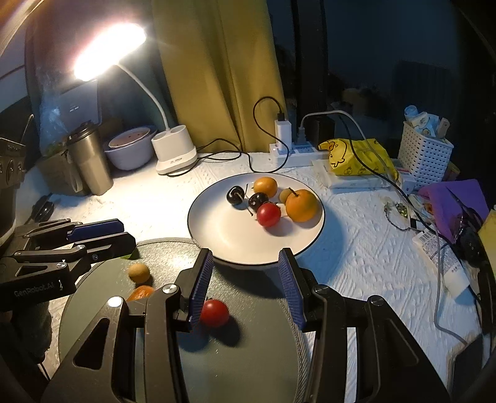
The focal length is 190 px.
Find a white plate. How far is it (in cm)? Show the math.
Position in the image: (219, 227)
Endpoints: (187, 219), (324, 219)
Apparent span = 324 - 187 = 137 px
Physical span ≈ 17.3 cm
Depth = focal length · physical span / apparent span = 190 · 17.3 / 137 = 24.0 cm
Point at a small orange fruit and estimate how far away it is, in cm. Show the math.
Position in the image: (302, 203)
Endpoints: (289, 217), (313, 193)
Apparent span = √((313 - 289)² + (217 - 193)²) = 34 px
Physical span ≈ 4.3 cm
Depth = focal length · physical span / apparent span = 190 · 4.3 / 34 = 24.0 cm
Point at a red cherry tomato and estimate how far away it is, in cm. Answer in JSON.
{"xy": [214, 315], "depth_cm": 14.5}
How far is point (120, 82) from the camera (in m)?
0.376
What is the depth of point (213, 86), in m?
0.331
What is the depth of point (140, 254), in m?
0.230
